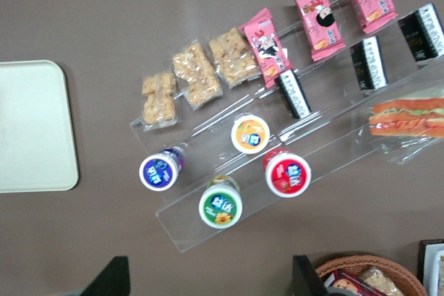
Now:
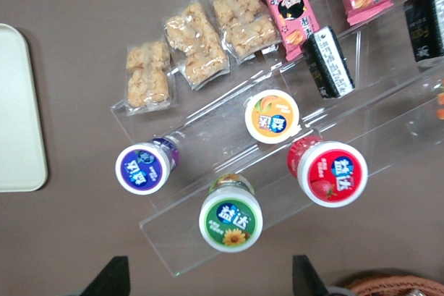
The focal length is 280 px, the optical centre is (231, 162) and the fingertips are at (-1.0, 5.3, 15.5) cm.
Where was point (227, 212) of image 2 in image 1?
[218, 201]
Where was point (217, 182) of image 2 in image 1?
[212, 181]
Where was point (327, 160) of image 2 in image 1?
[283, 166]
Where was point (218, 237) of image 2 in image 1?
[212, 218]
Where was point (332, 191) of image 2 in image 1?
[287, 186]
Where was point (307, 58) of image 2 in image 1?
[278, 89]
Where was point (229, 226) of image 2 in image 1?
[219, 210]
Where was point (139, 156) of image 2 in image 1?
[156, 163]
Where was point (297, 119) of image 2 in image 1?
[268, 136]
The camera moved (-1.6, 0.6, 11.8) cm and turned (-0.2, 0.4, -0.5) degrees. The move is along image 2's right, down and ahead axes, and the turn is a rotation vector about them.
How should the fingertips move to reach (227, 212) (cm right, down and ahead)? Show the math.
In image 1: (218, 201)
Lens distortion: small
Without the rotation = (218, 201) rotated by (0.2, -0.4, 0.5) degrees = (216, 200)
Shift in y = 200 − 212 = -12 px
Pixels from centre = 200 − 162 = 38 px
Depth = (focal length × move down − pixels from centre × move ahead) ÷ shift = (280 × 0.6 − 38 × 11.8) ÷ (-12) = (168 − 448.4) ÷ (-12) = -280.4 ÷ (-12) = 23.4 cm
Right of the camera = (x − centre x) × depth ÷ focal length = (227 − 231) × 23.4 ÷ 280 = -0.3 cm
Down from the camera = (y − centre y) × depth ÷ focal length = (212 − 162) × 23.4 ÷ 280 = 4.2 cm
Offset = (right, down, depth) − fingertips = (-0.3, 4.2, 23.4) − (-1.0, 5.3, 15.5) = (0.7, -1.1, 7.9) cm
If I closed now, would that point be between the fingertips? no
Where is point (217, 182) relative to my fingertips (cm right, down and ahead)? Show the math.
In image 1: (212, 181)
Lens distortion: small
Without the rotation = (212, 181) rotated by (0.2, -0.4, 0.5) degrees = (210, 180)
Shift in x = 210 − 217 = -7 px, too small to triangulate
Estimated depth ≈ 29.7 cm
Right of the camera = (x − centre x) × depth ÷ focal length = (217 − 231) × 29.7 ÷ 280 = -1.5 cm
Down from the camera = (y − centre y) × depth ÷ focal length = (182 − 162) × 29.7 ÷ 280 = 2.1 cm
Offset = (right, down, depth) − fingertips = (-1.5, 2.1, 29.7) − (-1.0, 5.3, 15.5) = (-0.5, -3.2, 14.2) cm
If I closed now, would that point be between the fingertips? no
